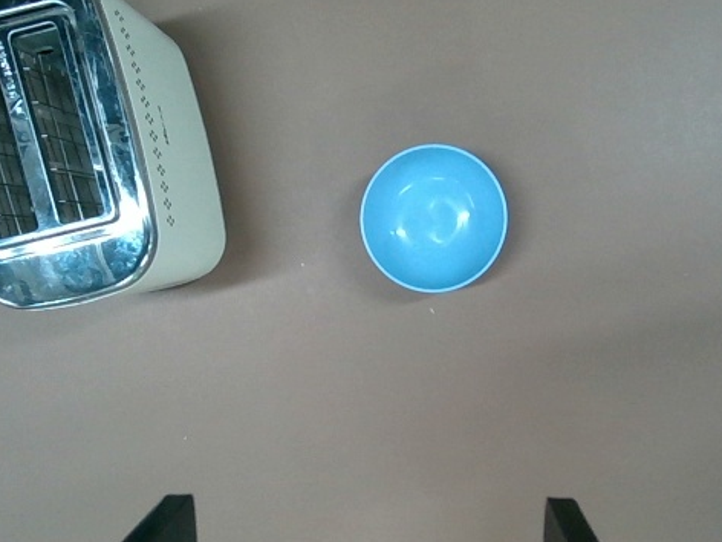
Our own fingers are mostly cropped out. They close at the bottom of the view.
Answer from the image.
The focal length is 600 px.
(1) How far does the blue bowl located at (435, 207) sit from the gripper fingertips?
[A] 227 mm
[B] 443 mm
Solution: [B] 443 mm
